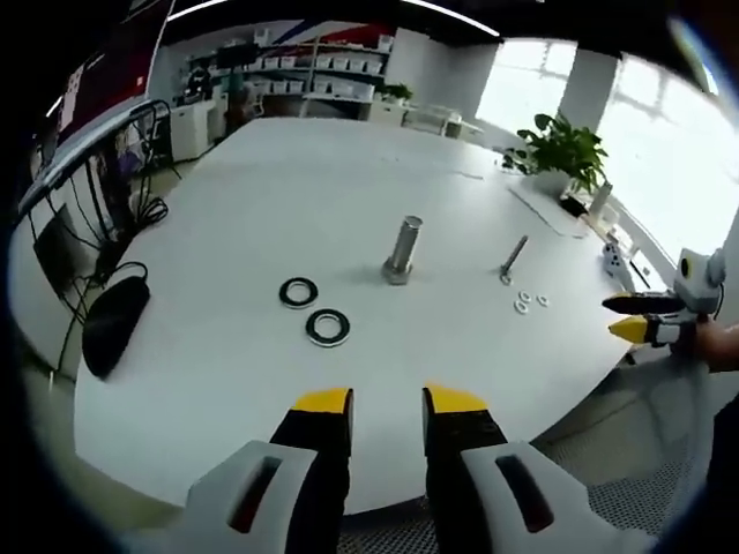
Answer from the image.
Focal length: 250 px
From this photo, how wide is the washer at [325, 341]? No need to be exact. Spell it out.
four centimetres
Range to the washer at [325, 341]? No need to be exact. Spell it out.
nineteen centimetres
